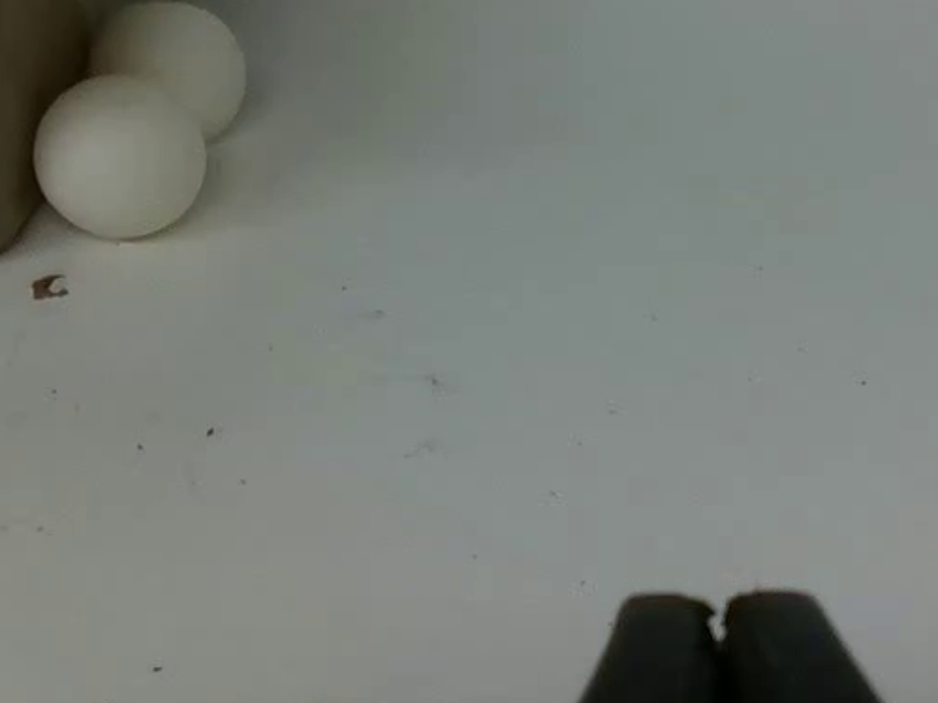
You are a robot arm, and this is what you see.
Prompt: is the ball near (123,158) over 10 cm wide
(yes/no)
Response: no

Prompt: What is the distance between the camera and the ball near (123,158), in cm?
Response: 41.3

